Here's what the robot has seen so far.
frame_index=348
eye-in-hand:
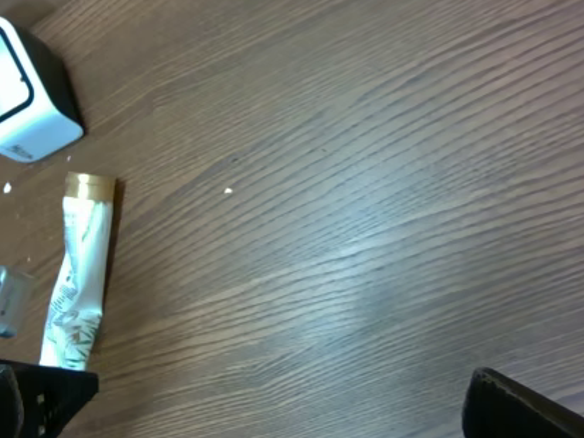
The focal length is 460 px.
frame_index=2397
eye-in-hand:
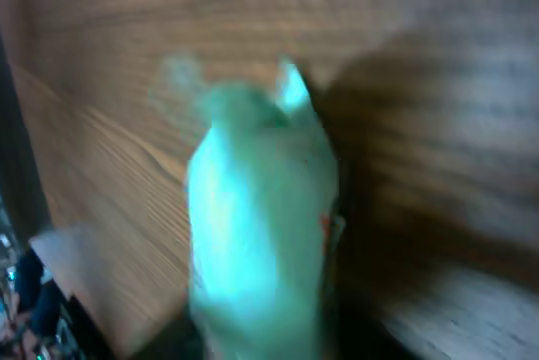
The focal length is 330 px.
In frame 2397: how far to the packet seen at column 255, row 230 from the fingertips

2.9 cm

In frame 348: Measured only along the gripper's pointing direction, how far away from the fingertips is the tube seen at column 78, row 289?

31.3 cm

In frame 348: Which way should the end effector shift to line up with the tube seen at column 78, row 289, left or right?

left

